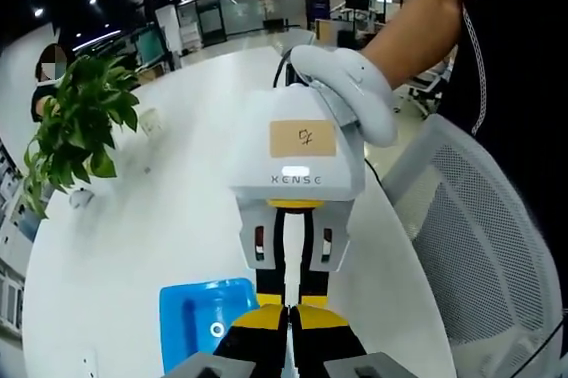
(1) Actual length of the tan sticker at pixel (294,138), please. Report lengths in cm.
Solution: 2.5 cm
